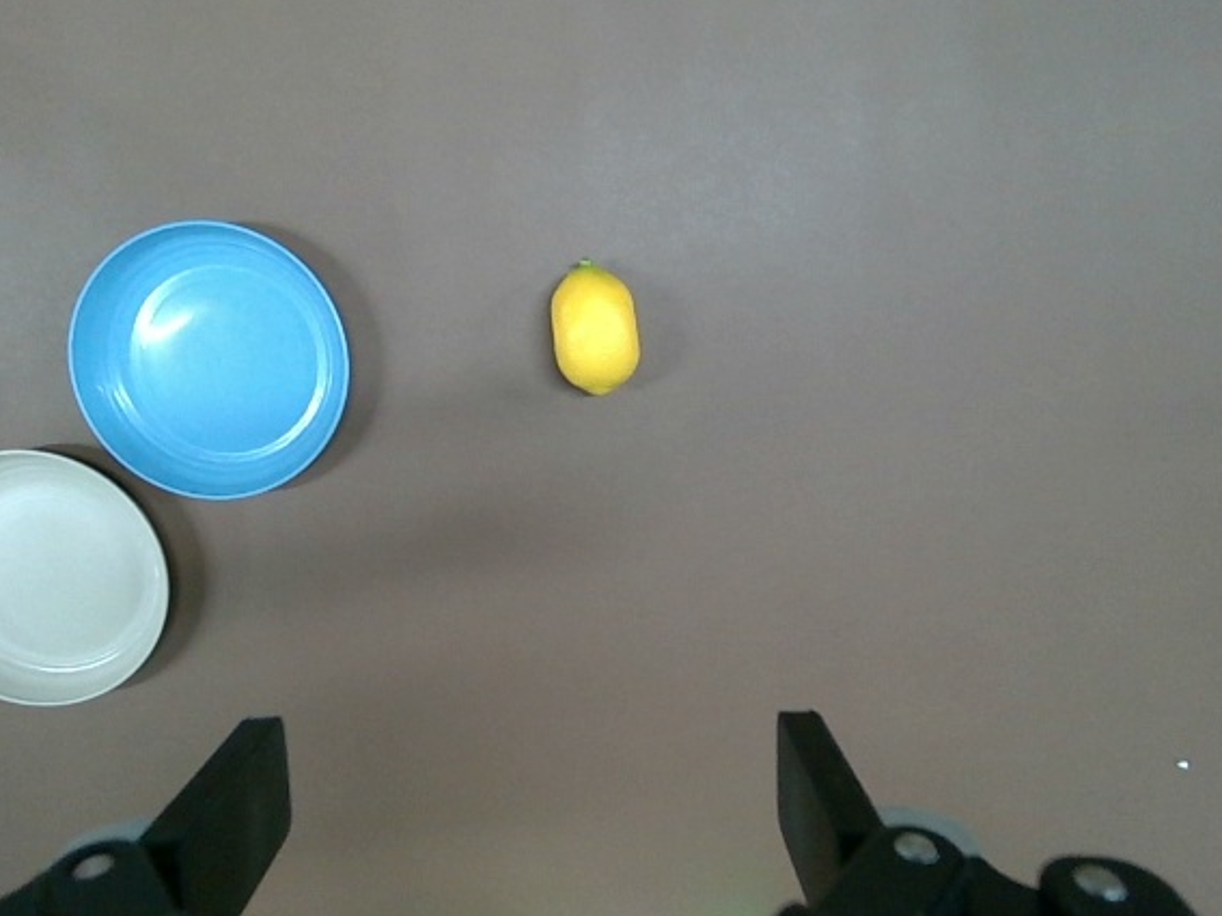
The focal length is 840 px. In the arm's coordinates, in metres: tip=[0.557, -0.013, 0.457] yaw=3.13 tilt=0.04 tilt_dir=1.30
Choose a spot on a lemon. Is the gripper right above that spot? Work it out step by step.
Lemon: at (591, 300)
Going straight down, the gripper lands at: (575, 403)
Gap right in the picture ≈ 0.013 m
Gap up in the picture ≈ 0.077 m
Picture right, in the arm's axes = (cos(yaw), sin(yaw)) = (cos(3.13), sin(3.13)) = (-1.000, 0.012)
Picture up, in the arm's axes = (-sin(yaw), cos(yaw)) = (-0.012, -1.000)
Move = gap right × picture right + gap up × picture up = 0.013 × (-1.000, 0.012) + 0.077 × (-0.012, -1.000) = (-0.014, -0.077) m
New position = tip + move = (0.557, -0.013) + (-0.014, -0.077) = (0.543, -0.090) m
Length of the move = √((-0.014)² + (-0.077)²) = 0.078 m
Lined up (within 0.02 m)? 0.078 ≥ 0.02, so no
